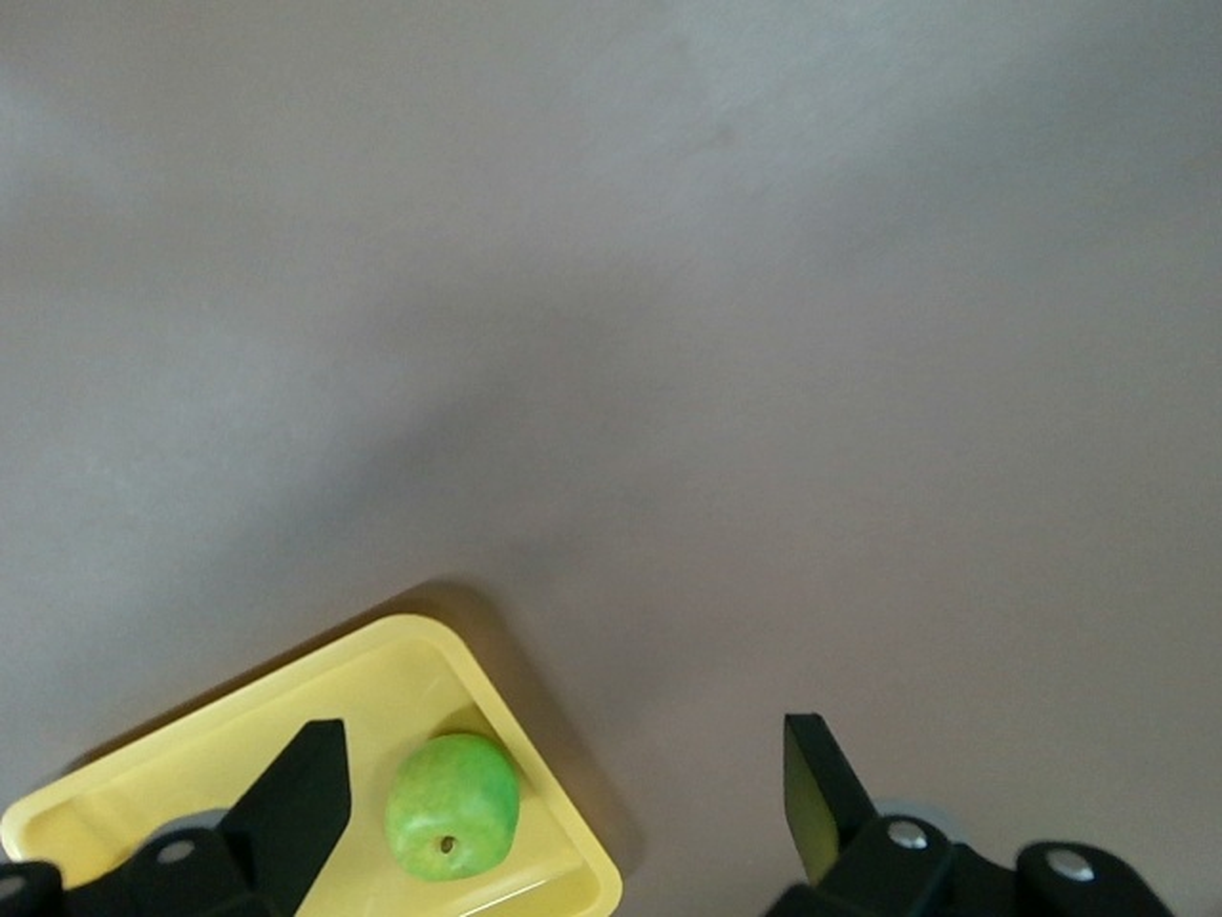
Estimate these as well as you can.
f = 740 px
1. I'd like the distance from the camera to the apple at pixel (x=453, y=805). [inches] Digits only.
16.3
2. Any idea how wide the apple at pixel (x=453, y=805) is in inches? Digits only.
3.0
